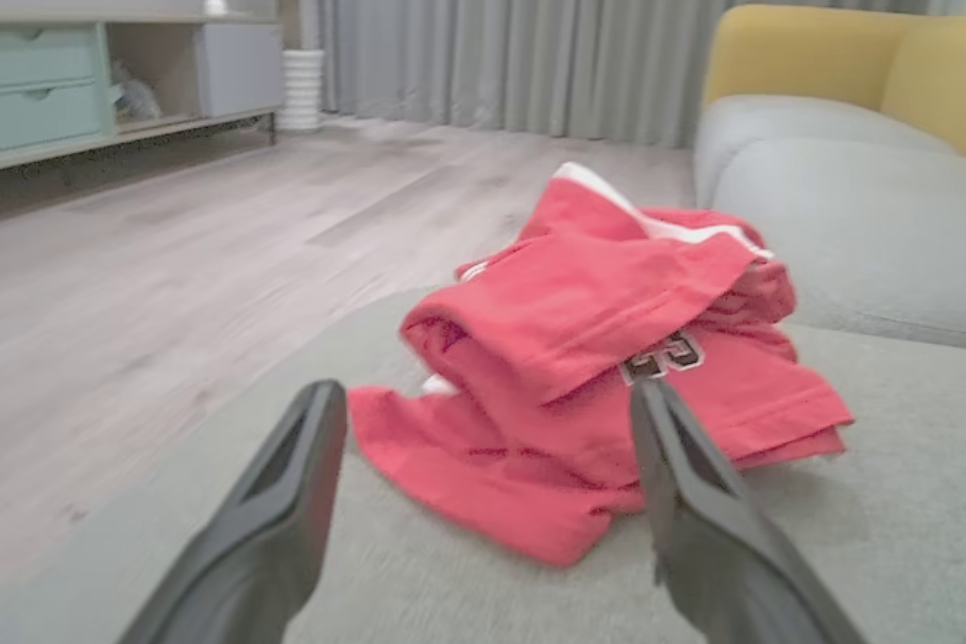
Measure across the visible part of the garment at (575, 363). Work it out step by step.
Real span ~ 21.6 cm
Endpoints: (368, 456), (784, 271)
Apparent span = sqrt((784 - 368)**2 + (456 - 271)**2) = 455 px
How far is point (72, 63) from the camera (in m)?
1.917
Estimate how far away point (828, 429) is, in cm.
27.9
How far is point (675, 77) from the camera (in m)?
3.522
